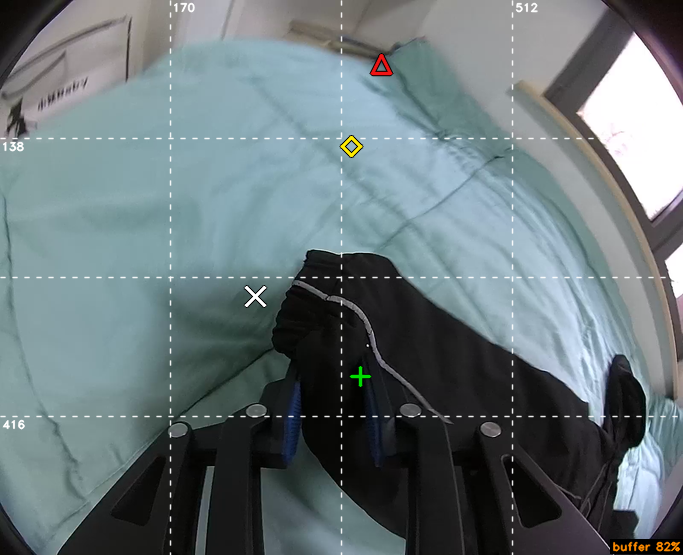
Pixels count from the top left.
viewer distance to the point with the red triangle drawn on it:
452 millimeters
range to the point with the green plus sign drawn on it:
109 millimeters
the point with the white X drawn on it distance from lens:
137 millimeters
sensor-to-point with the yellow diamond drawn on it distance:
233 millimeters
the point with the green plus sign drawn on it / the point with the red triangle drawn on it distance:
676 millimeters
